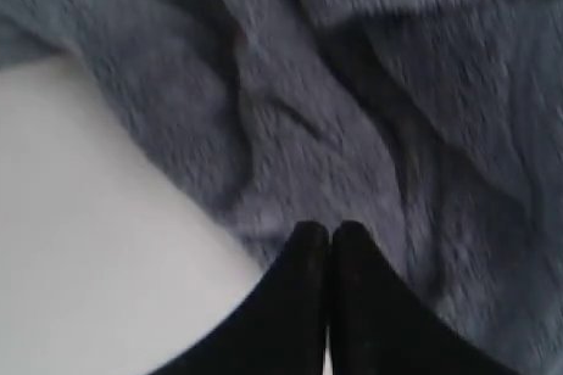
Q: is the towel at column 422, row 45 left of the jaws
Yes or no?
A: no
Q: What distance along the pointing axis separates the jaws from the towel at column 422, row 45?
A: I'd say 2.8in.
